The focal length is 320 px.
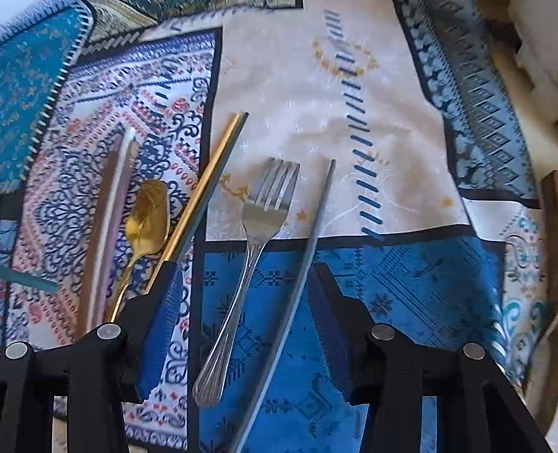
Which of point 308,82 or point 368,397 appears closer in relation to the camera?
point 368,397

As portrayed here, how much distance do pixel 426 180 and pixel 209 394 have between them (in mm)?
182

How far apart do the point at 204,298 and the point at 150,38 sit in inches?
9.60

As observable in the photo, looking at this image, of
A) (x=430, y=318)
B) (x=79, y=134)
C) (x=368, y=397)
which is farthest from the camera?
(x=79, y=134)

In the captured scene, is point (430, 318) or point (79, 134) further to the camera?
point (79, 134)

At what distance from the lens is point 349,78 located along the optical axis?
214mm

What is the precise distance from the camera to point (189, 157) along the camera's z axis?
20.6 centimetres

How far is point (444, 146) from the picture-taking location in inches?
7.49

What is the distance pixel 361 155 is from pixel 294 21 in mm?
146

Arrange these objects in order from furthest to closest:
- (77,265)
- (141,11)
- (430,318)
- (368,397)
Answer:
(141,11), (77,265), (430,318), (368,397)

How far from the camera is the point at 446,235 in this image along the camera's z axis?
0.169 metres

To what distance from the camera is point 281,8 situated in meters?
0.248

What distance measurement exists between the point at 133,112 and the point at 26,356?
219 millimetres

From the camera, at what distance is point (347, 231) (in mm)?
186

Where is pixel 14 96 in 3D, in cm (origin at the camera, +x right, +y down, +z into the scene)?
(-31.2, -14.9, 25.9)

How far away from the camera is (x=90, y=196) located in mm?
208

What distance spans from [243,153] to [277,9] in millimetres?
161

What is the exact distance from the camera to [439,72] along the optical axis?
0.705 feet

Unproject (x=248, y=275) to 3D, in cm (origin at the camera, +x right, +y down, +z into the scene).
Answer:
(-1.7, 2.8, 18.2)

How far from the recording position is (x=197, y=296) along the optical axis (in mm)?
183

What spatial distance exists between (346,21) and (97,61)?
0.248m

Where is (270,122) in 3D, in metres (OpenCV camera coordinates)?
(-0.005, -0.070, 0.209)
